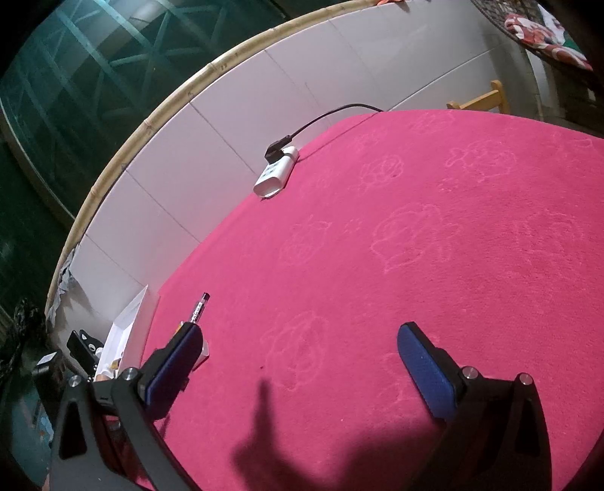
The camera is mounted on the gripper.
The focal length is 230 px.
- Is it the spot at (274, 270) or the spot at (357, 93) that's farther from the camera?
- The spot at (357, 93).
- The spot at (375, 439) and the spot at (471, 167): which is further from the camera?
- The spot at (471, 167).
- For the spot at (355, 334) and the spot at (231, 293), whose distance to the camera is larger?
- I think the spot at (231, 293).
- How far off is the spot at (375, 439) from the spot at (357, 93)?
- approx 60.9 cm
